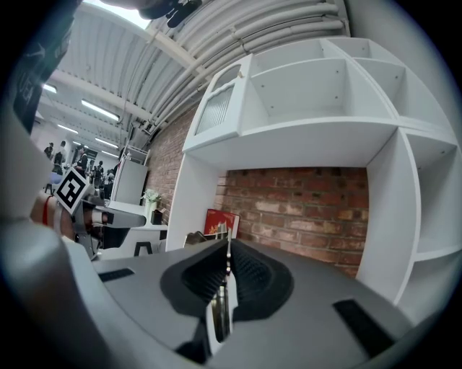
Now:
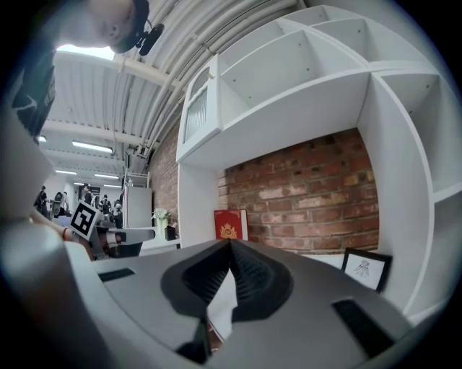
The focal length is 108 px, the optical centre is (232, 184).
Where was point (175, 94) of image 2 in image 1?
[197, 80]
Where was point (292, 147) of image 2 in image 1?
[300, 167]
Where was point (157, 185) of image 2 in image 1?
[155, 165]
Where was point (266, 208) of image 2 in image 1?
[259, 219]
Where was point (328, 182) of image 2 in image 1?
[324, 211]
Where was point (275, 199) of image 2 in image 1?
[270, 213]
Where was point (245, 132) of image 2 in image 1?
[261, 144]
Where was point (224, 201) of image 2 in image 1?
[219, 201]
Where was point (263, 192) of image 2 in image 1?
[260, 203]
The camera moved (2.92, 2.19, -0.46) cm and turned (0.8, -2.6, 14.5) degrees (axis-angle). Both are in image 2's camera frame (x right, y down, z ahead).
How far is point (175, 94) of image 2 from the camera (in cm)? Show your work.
In image 1: (197, 80)
Lens distortion: too large to triangulate
Estimated depth ≈ 112.8 cm
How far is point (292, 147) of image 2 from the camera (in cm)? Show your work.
In image 1: (300, 167)
Lens distortion: too large to triangulate
Estimated depth ≈ 44.5 cm
